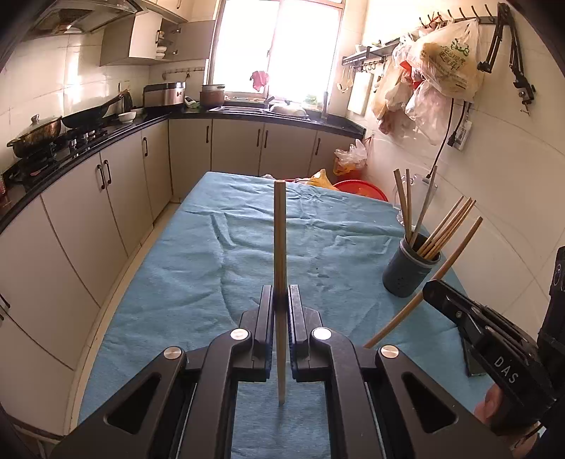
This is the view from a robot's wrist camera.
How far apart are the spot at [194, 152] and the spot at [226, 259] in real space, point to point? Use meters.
Around 1.382 meters.

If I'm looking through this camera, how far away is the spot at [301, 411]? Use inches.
Around 7.3 inches.

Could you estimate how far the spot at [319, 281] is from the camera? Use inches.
Around 14.0 inches.

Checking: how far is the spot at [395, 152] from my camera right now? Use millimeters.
Around 953 millimeters.

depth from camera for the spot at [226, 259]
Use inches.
Around 14.1 inches.

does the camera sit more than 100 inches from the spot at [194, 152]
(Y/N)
N.

